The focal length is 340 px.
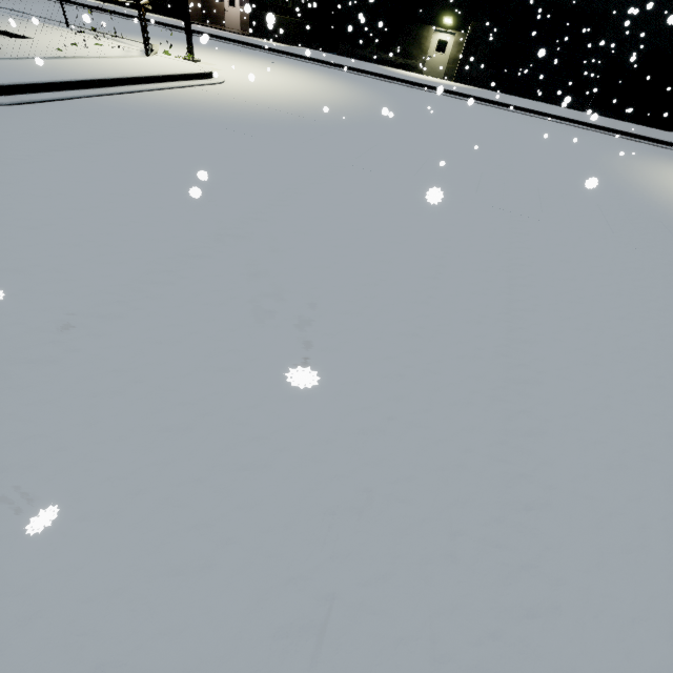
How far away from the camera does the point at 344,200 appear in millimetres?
5910

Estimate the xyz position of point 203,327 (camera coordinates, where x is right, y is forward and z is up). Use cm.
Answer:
(-125, 317, 8)

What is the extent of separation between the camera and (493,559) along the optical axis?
2102mm

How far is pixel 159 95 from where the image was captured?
9328 millimetres

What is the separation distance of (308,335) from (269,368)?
0.56 metres

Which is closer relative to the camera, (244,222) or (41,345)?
(41,345)

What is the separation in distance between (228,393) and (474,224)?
5.30 metres

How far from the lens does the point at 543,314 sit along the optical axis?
4.18 meters

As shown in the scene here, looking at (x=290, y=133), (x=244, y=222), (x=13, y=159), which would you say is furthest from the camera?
(x=290, y=133)

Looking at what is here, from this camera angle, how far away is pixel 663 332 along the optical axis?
4332 millimetres

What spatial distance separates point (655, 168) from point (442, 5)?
18.6m

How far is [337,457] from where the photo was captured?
2.44 metres

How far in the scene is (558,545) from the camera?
2229mm

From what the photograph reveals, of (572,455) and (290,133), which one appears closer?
(572,455)

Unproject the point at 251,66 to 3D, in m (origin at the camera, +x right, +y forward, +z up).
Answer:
(-4.00, 15.88, 12.73)

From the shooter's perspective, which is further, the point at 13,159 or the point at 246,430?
the point at 13,159

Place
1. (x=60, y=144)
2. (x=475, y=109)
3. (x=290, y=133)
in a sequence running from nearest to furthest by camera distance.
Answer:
(x=60, y=144) < (x=290, y=133) < (x=475, y=109)

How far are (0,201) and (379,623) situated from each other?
5993 mm

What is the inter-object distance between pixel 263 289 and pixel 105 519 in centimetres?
244

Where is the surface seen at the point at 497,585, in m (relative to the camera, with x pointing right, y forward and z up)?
(0.96, 2.00, -1.48)

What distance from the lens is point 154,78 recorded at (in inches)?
389

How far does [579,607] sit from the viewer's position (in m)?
2.00

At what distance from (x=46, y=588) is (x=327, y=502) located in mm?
1502
